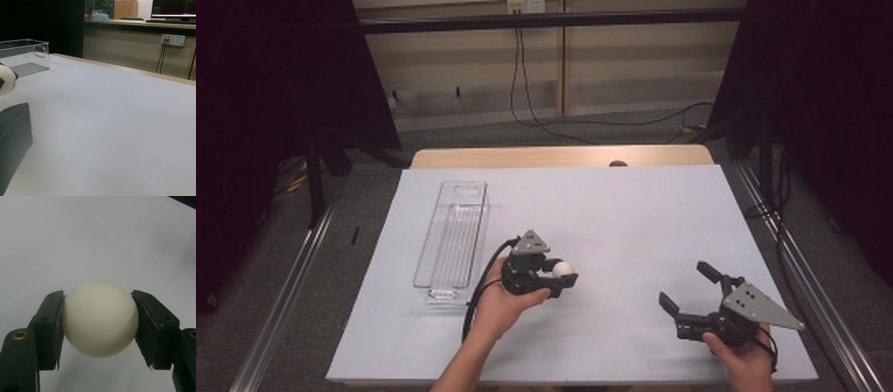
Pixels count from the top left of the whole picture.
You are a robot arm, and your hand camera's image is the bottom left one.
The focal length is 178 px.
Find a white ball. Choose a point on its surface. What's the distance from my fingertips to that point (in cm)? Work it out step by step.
Where the fingertips would meet: pixel (96, 305), depth ≈ 11.4 cm
White ball: pixel (99, 318), depth ≈ 7.0 cm
Ahead = object depth − fingertip depth = 7.0 − 11.4 = -4.4 cm
Right of the fingertips ≈ -0.2 cm
Down from the fingertips ≈ 0.2 cm
Distance = √(ahead² + right² + down²) = √((-4.4)² + (-0.2)² + 0.2²) = 4.4 cm
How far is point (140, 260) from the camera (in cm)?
24.4
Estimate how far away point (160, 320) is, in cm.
6.3
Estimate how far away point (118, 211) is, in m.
0.312
